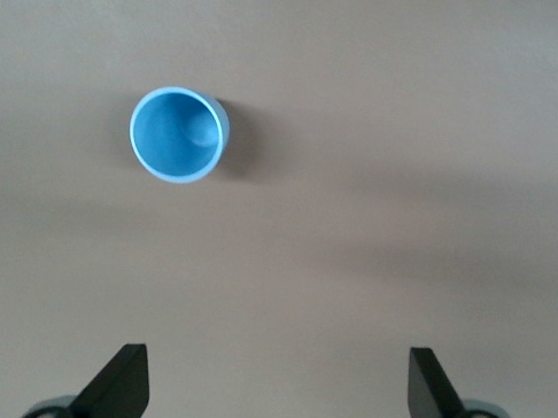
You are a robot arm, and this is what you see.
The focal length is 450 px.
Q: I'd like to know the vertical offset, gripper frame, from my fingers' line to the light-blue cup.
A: up: 9.7 cm
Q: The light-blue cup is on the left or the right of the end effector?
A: left
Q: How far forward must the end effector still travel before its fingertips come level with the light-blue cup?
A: approximately 30.8 cm
